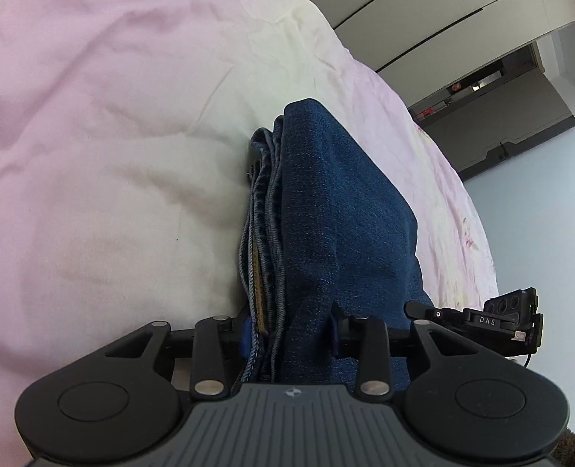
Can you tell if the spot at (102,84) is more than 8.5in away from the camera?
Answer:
No.
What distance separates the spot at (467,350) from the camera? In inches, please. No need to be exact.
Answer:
3in.
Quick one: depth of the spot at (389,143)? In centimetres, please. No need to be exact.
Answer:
51cm.
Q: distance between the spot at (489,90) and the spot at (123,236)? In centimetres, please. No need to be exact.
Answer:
324cm.
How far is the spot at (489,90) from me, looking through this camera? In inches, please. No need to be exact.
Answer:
81in.
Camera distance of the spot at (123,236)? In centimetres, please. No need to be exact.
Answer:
13cm.
